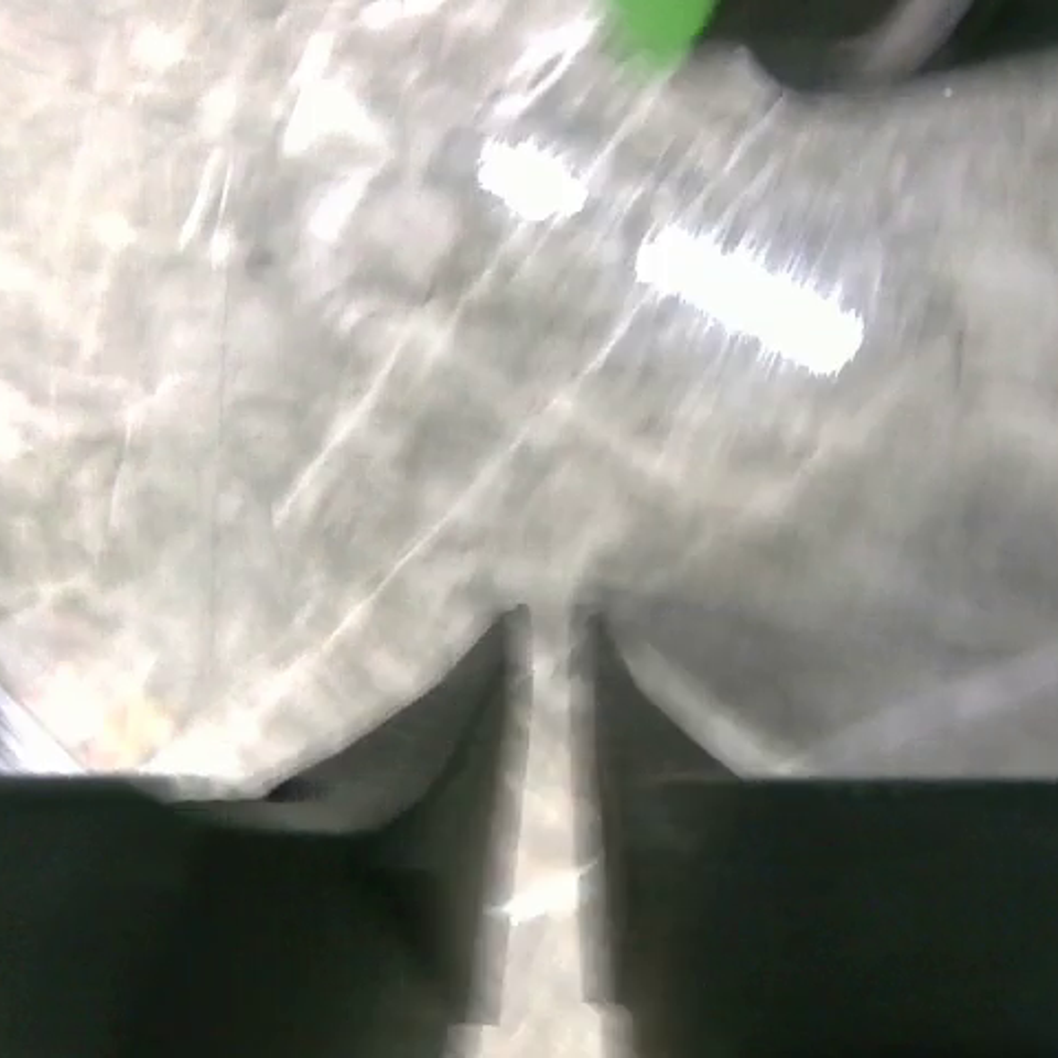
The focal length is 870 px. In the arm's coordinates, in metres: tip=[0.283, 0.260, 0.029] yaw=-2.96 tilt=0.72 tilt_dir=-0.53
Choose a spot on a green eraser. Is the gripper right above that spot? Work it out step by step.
Green eraser: pixel (662, 38)
Going straight down, the gripper lands at: (587, 602)
Offset right in the image: about 0.013 m
Offset up in the image: about 0.089 m
Image right, in the arm's axes = (cos(yaw), sin(yaw)) = (cos(-2.96), sin(-2.96)) = (-0.984, -0.181)
Image up, in the arm's axes = (-sin(yaw), cos(yaw)) = (0.181, -0.984)
Move = offset right * image right + offset up * image up = 0.013 * (-0.984, -0.181) + 0.089 * (0.181, -0.984) = (0.003, -0.090) m
Target = tip + move = (0.283, 0.260) + (0.003, -0.090) = (0.286, 0.170) m
Distance to move = sqrt(0.003^2 + (-0.090)^2) = 0.090 m
Lined up (within 0.02 m)? 0.090 >= 0.02, so no
